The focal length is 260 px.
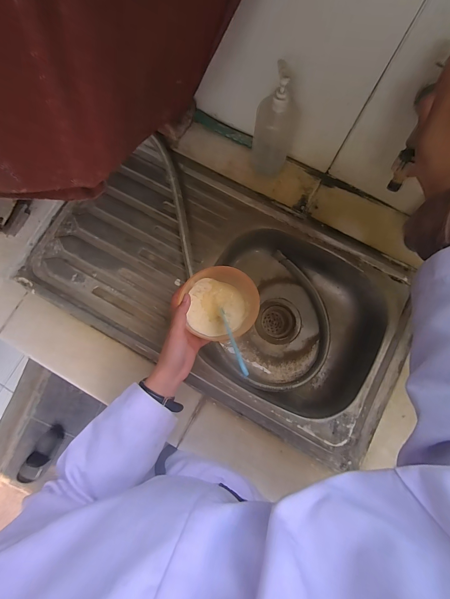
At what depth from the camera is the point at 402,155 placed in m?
0.339

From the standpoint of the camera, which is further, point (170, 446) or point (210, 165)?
point (210, 165)

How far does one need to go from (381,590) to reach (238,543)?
0.331 feet

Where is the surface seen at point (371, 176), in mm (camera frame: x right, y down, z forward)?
(277, -235, 503)

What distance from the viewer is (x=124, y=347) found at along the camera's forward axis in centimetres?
49.9

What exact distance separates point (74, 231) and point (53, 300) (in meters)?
0.149

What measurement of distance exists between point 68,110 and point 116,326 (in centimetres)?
36.9

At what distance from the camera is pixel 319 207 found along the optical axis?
54.6cm

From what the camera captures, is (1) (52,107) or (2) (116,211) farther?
(2) (116,211)

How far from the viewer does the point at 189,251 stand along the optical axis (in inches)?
20.31

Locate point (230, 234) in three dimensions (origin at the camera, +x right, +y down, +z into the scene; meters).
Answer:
(0.011, -0.134, 0.548)

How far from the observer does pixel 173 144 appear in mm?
571

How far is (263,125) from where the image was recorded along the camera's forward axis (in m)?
0.463

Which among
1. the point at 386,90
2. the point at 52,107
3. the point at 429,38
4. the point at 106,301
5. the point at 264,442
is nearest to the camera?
the point at 52,107

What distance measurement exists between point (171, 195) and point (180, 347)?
0.337 m

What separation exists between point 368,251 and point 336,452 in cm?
38.6

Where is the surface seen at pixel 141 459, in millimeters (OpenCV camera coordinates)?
(-112, 215, 355)

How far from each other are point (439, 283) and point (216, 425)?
0.393m

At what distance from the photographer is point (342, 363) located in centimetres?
57.8

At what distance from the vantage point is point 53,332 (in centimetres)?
50.1

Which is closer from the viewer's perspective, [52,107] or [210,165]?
[52,107]

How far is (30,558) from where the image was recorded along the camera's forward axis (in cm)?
19.3

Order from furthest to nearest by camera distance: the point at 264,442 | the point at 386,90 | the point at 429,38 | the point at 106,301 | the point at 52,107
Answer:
the point at 106,301, the point at 264,442, the point at 386,90, the point at 429,38, the point at 52,107
